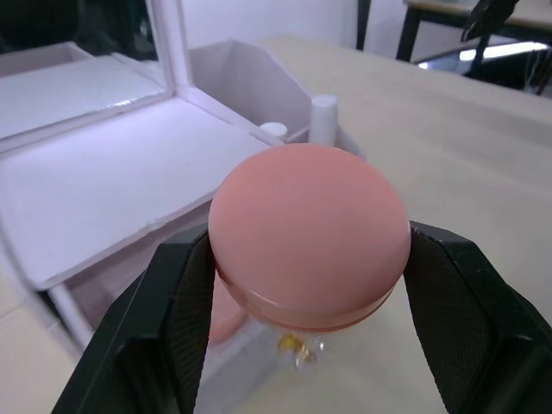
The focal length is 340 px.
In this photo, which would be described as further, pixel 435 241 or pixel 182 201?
pixel 182 201

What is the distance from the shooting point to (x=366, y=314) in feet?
0.272

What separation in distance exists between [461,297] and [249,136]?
0.209 m

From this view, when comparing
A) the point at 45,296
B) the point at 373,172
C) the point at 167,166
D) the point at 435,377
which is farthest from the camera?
the point at 167,166

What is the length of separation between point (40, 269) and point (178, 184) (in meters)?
0.085

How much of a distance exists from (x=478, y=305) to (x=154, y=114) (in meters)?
0.273

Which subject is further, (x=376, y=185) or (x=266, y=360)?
(x=266, y=360)

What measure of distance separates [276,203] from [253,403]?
189 mm

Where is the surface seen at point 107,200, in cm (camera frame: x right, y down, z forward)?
(-10.1, -0.2, 20.3)

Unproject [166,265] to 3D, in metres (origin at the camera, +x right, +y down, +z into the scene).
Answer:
(-0.024, 0.014, 0.075)

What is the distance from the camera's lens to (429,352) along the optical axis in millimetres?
82

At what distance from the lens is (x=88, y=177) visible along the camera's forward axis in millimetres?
220

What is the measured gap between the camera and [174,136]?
25.5 centimetres

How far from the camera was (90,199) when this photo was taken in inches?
8.01

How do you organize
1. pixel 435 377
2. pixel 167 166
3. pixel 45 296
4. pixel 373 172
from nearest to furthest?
pixel 435 377 < pixel 373 172 < pixel 45 296 < pixel 167 166

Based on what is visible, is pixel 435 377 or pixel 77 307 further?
pixel 77 307

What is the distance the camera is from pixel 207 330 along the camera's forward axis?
87mm

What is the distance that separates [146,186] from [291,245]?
0.153 m

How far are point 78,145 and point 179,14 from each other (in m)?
0.123

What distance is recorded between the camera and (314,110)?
0.981ft

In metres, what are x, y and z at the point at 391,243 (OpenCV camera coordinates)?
(0.029, 0.010, 0.087)

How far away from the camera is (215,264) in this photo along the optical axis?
0.294ft

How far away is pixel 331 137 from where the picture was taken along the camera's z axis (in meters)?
0.308
